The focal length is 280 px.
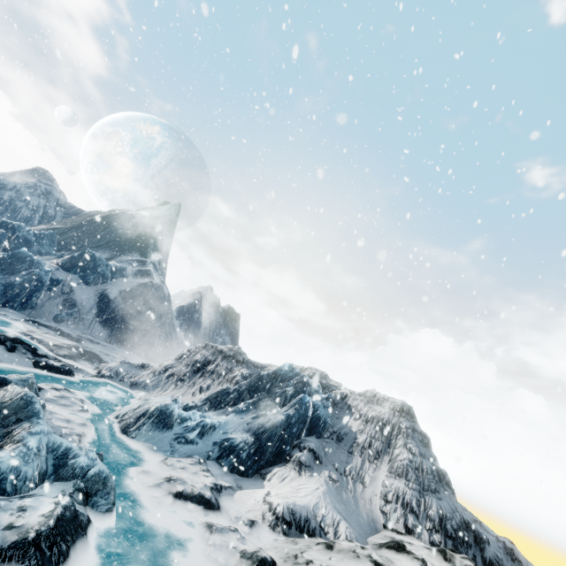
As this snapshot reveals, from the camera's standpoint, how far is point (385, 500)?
10992 mm

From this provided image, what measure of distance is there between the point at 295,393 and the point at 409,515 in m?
7.18

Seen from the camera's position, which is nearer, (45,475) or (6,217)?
(45,475)

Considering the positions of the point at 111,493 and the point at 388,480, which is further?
the point at 388,480

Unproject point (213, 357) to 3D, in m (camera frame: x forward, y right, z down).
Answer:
(21.27, -5.22, 5.62)

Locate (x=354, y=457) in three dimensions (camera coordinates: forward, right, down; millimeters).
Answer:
(12836, 3229, 7922)

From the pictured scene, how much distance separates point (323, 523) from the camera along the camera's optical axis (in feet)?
28.7

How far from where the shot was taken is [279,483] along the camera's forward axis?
10.6m

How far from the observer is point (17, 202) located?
239 feet

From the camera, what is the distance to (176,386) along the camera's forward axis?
1883 centimetres

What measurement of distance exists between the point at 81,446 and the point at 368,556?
23.4 ft

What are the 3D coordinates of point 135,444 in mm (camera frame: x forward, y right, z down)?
(9891, -5146, 5641)

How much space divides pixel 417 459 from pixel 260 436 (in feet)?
23.3

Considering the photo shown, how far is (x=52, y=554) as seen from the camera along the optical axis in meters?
4.20

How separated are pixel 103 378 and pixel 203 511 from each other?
13.1 meters

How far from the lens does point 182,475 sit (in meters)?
8.79

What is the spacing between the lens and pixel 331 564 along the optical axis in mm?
6301

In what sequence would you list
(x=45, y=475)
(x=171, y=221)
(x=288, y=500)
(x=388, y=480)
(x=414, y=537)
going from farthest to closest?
(x=171, y=221) → (x=388, y=480) → (x=414, y=537) → (x=288, y=500) → (x=45, y=475)

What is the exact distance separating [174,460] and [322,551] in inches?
210

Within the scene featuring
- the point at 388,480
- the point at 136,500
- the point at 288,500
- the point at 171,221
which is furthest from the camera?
the point at 171,221

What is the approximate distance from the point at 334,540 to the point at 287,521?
144 centimetres

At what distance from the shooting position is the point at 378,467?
40.8ft

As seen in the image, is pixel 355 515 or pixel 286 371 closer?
pixel 355 515
